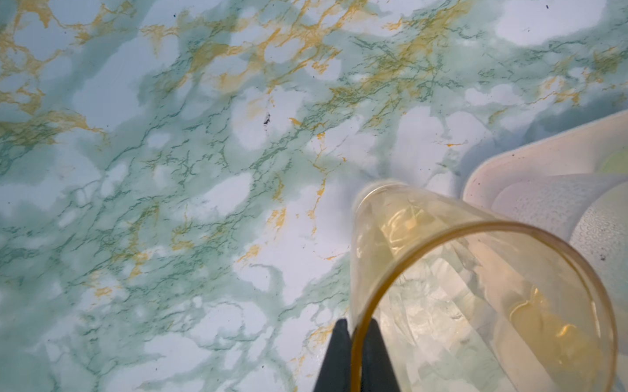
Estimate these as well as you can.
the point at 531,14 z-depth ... 19.2 centimetres
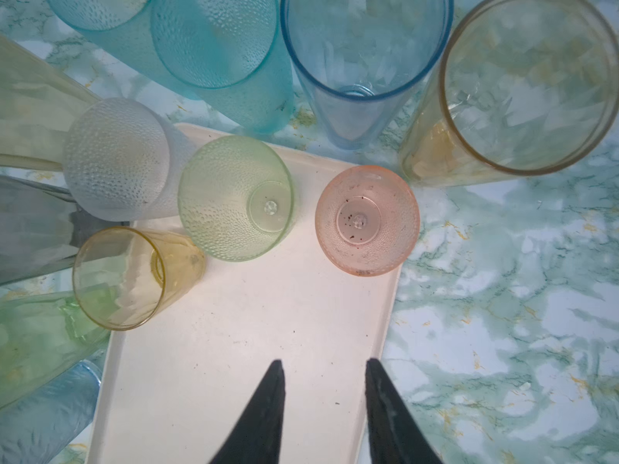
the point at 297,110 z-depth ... 26.6 centimetres
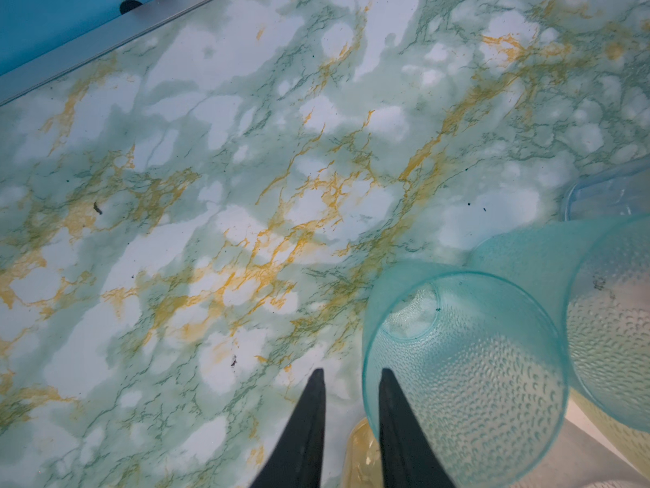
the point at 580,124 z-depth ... 19.7 centimetres
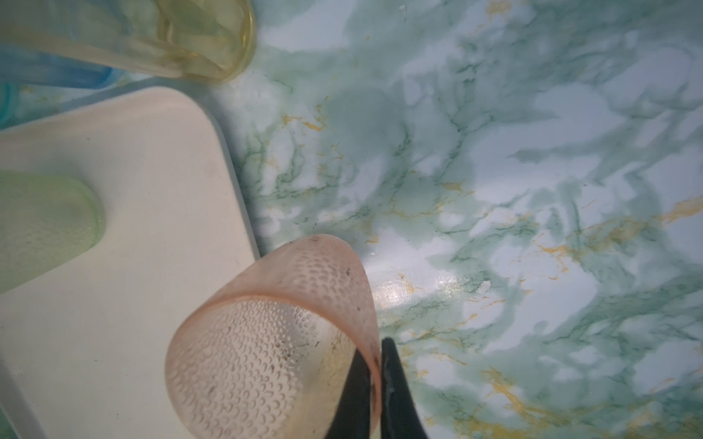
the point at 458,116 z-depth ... 14.9 centimetres
